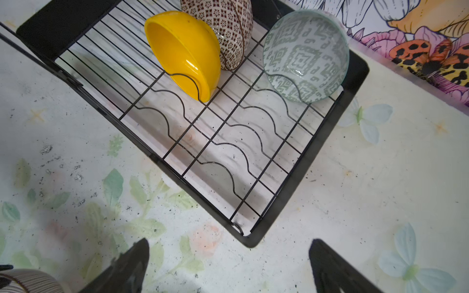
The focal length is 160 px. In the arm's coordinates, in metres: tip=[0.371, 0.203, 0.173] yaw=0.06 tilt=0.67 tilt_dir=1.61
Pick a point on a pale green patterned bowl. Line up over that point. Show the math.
Pale green patterned bowl: pixel (306, 46)
Going straight down, the gripper lands at: (226, 213)
Error right in the picture: about 0.124 m
Error up in the picture: about 0.233 m
Picture right, in the arm's axes = (cos(yaw), sin(yaw)) = (cos(0.06), sin(0.06)) = (0.998, 0.060)
Picture up, in the arm's axes = (-sin(yaw), cos(yaw)) = (-0.060, 0.998)
Move = error right * picture right + error up * picture up = 0.124 * (0.998, 0.060) + 0.233 * (-0.060, 0.998) = (0.110, 0.240) m
New position = tip + move = (0.371, 0.203) + (0.110, 0.240) = (0.481, 0.443) m
Distance to move = sqrt(0.110^2 + 0.240^2) = 0.264 m
Lined up before the move (within 0.02 m)? 0.264 >= 0.02, so no
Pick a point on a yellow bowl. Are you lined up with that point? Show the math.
Yellow bowl: pixel (183, 42)
Going straight down, the gripper lands at: (226, 213)
Error right in the picture: about -0.046 m
Error up in the picture: about 0.178 m
Picture right, in the arm's axes = (cos(yaw), sin(yaw)) = (cos(0.06), sin(0.06)) = (0.998, 0.060)
Picture up, in the arm's axes = (-sin(yaw), cos(yaw)) = (-0.060, 0.998)
Move = error right * picture right + error up * picture up = -0.046 * (0.998, 0.060) + 0.178 * (-0.060, 0.998) = (-0.057, 0.175) m
New position = tip + move = (0.371, 0.203) + (-0.057, 0.175) = (0.314, 0.378) m
Distance to move = sqrt((-0.057)^2 + 0.175^2) = 0.184 m
Lined up (within 0.02 m)? 0.184 >= 0.02, so no
